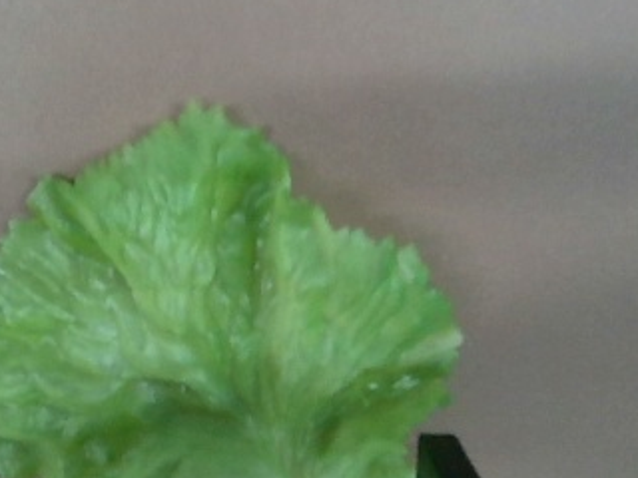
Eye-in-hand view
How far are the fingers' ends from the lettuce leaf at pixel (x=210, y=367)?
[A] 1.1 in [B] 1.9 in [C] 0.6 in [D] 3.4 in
[A]
